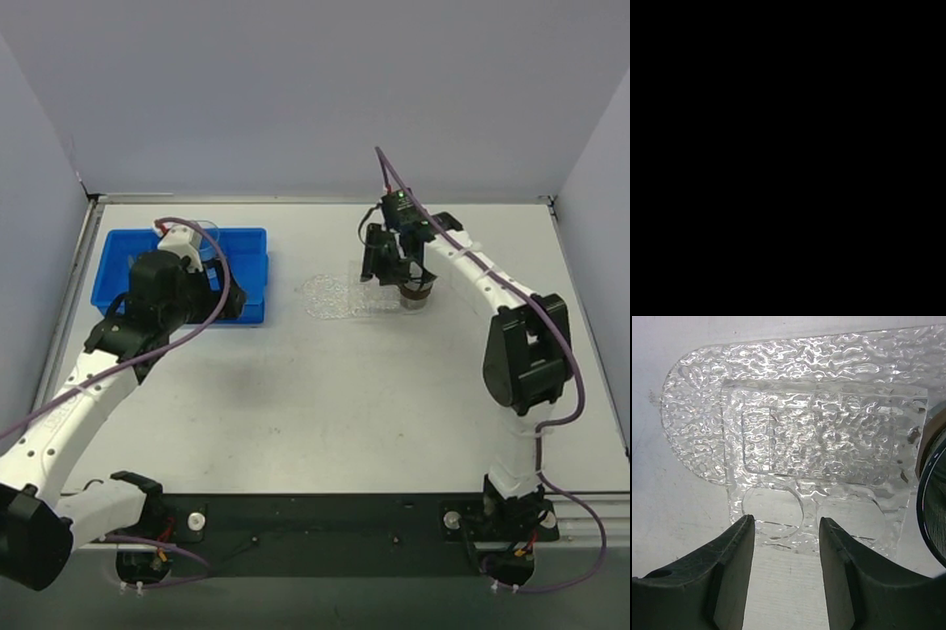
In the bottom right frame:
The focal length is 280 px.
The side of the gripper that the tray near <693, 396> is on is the left.
